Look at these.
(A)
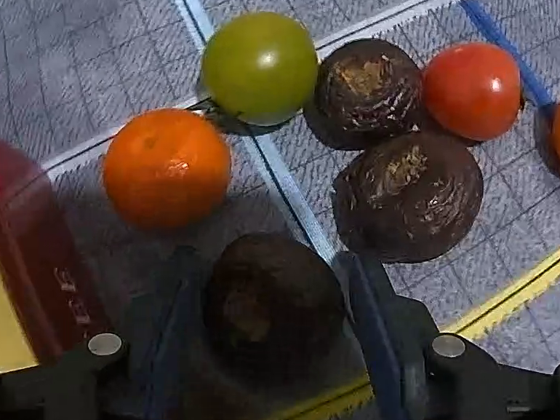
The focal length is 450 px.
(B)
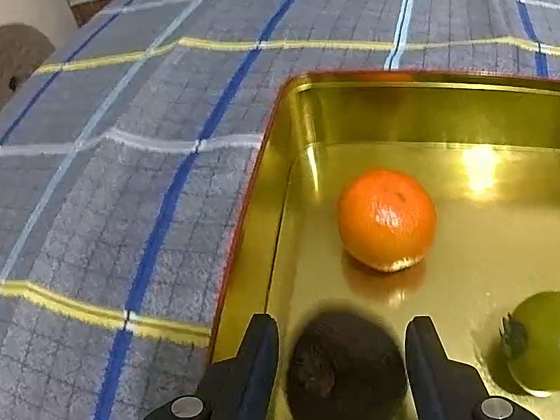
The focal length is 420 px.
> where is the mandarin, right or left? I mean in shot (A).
left
